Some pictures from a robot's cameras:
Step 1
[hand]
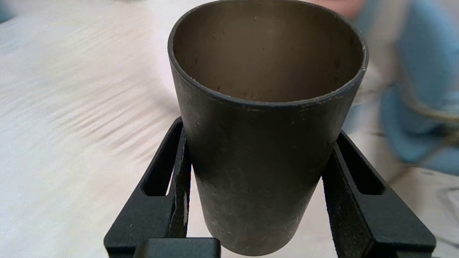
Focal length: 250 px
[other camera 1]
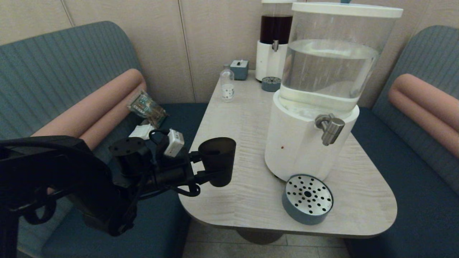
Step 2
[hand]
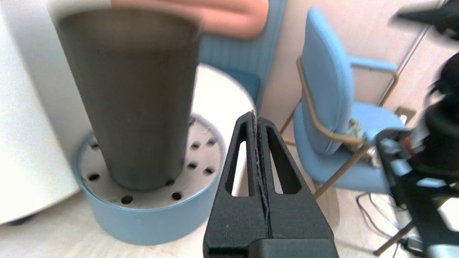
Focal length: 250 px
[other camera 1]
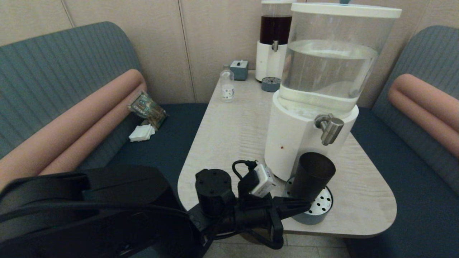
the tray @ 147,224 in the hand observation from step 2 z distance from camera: 205 millimetres
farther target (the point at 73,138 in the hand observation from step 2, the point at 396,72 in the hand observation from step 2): The point at 396,72 in the hand observation from step 2
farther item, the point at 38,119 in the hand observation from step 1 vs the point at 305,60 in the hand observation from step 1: The point at 38,119 in the hand observation from step 1
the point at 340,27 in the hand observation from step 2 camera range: 1078 millimetres
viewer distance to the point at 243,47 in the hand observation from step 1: 136 millimetres
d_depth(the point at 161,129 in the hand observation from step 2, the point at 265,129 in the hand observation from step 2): 48 millimetres
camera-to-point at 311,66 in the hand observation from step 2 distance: 778 millimetres
